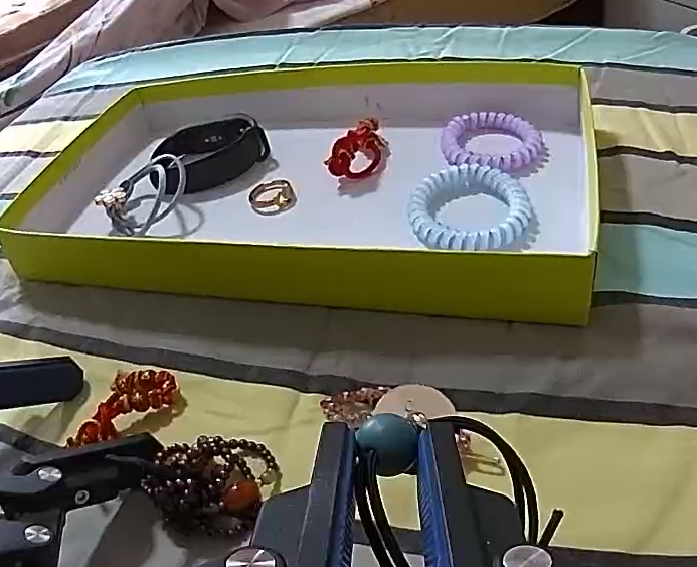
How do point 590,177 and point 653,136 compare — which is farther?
point 653,136

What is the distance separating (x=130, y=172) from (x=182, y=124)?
5.1 centimetres

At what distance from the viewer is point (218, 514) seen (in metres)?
0.182

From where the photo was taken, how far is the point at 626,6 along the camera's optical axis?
111.7 cm

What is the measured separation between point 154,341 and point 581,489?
0.174 metres

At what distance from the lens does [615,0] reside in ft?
3.710

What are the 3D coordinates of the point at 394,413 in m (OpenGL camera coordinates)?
(0.010, -0.027, -0.127)

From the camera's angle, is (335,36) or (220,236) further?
(335,36)

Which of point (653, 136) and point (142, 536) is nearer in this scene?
point (142, 536)

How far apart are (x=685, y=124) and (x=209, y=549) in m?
0.304

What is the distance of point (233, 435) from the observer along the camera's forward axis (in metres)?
0.207

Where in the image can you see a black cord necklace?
(388,433)

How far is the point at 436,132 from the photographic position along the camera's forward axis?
12.62 inches

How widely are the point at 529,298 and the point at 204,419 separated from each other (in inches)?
4.84

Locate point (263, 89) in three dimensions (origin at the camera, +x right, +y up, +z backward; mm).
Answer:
(-51, 115, -354)

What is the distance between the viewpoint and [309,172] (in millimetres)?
312

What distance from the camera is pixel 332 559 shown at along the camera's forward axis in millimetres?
83

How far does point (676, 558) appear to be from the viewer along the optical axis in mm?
145
